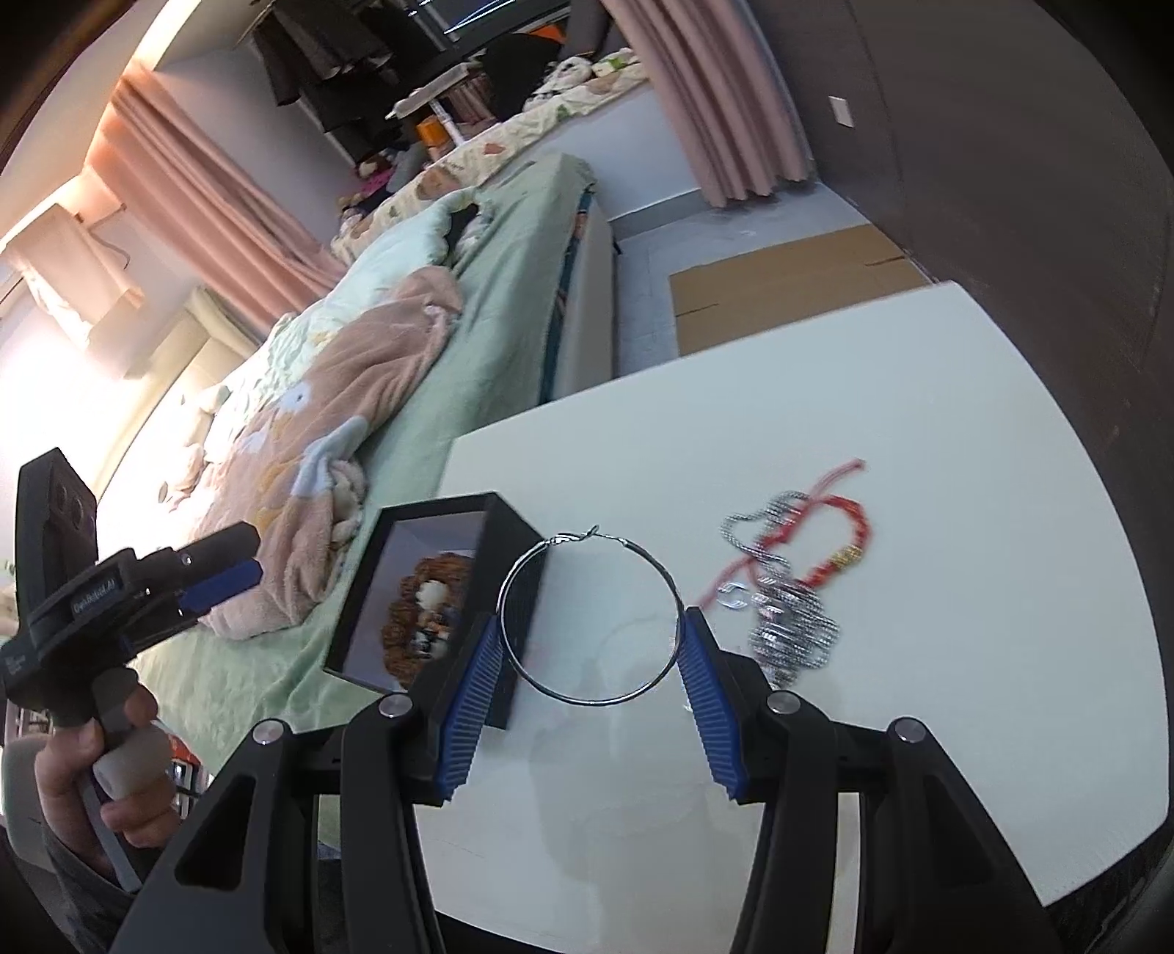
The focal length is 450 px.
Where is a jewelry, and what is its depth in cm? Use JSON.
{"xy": [560, 538], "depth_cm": 27.6}
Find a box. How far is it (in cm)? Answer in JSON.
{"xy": [434, 564], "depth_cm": 27.0}
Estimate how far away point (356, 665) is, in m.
0.24
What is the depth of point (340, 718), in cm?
28.5
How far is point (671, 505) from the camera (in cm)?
25.1
